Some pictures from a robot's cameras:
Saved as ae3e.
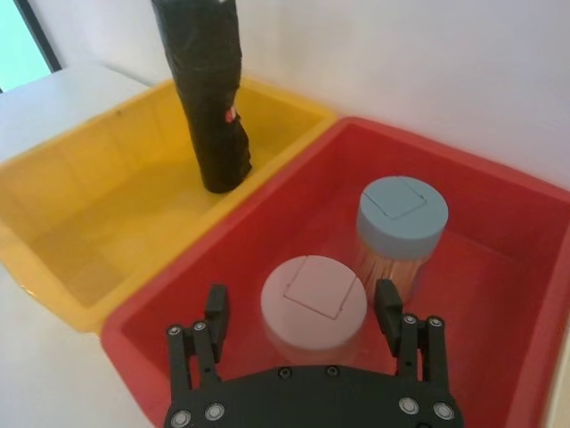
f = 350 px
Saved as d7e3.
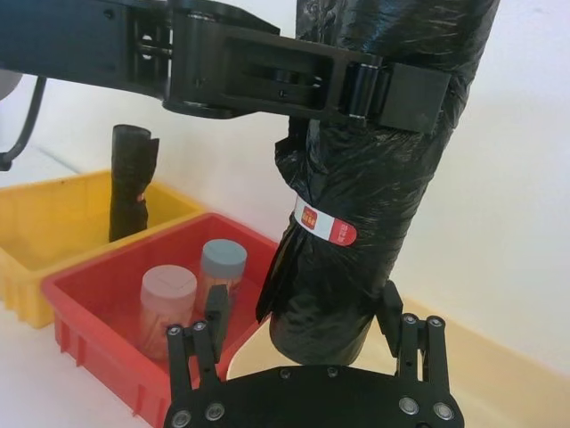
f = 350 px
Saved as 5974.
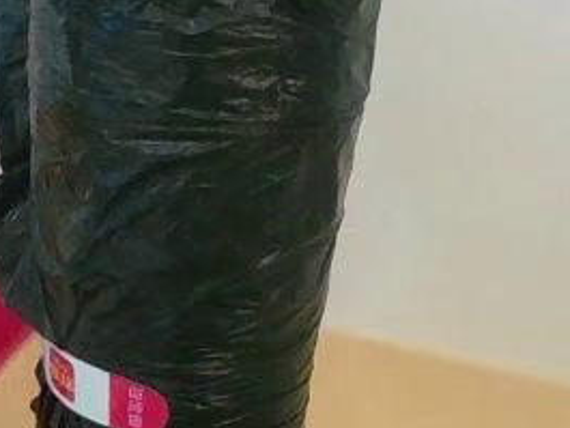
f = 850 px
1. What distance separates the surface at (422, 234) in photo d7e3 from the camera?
The camera sees the surface at (422, 234) in photo d7e3 at a depth of 0.397 meters.
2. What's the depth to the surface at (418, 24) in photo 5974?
Relative to the camera, the surface at (418, 24) in photo 5974 sits at a depth of 0.330 meters.
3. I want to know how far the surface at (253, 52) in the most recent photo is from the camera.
The estimated depth of the surface at (253, 52) in the most recent photo from the camera is 0.108 meters.
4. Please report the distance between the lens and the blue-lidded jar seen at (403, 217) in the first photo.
From the lens, the blue-lidded jar seen at (403, 217) in the first photo is about 0.196 meters away.
